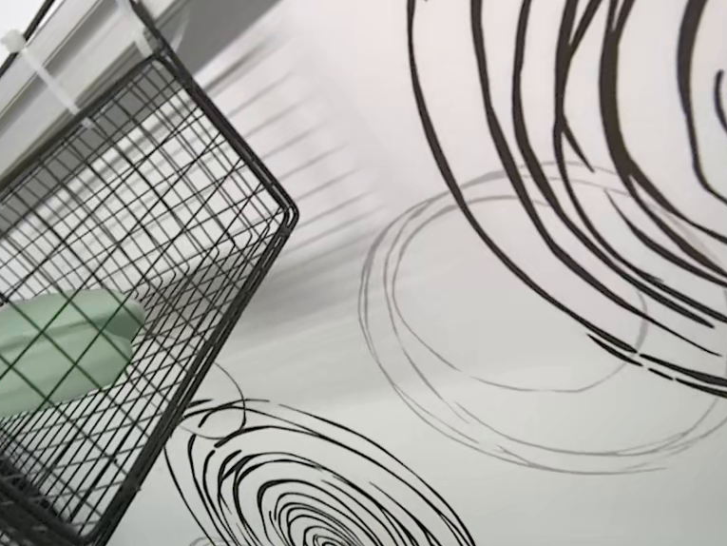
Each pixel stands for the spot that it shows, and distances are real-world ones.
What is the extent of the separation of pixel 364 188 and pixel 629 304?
0.136 metres

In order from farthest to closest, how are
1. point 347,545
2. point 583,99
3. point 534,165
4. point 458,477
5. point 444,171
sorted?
point 347,545
point 458,477
point 444,171
point 534,165
point 583,99

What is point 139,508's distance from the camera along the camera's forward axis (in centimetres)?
69.9

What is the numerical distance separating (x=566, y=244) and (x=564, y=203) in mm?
21

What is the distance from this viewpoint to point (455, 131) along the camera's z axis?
27.6 cm

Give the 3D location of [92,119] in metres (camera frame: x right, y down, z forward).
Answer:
(-0.125, -0.067, 0.293)

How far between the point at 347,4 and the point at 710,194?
0.531ft

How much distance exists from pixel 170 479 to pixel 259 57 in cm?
46.5

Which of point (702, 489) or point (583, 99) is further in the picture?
point (702, 489)

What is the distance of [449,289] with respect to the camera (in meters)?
0.338

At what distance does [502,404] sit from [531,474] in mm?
56

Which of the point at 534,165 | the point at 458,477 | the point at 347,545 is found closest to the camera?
the point at 534,165

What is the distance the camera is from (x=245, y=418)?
1.666ft

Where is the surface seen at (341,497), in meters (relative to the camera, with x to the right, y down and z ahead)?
(-0.018, 0.166, 0.514)

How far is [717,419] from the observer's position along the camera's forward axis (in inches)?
12.35

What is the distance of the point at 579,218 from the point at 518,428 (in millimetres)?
148

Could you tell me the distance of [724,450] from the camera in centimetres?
32.3

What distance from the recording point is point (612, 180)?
262mm

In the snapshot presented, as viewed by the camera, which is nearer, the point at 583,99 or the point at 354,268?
the point at 583,99

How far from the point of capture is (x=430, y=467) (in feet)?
1.448

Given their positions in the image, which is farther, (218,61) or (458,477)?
(458,477)

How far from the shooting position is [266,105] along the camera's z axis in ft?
1.008

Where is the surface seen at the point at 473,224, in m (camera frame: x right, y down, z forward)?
(0.052, -0.022, 0.304)
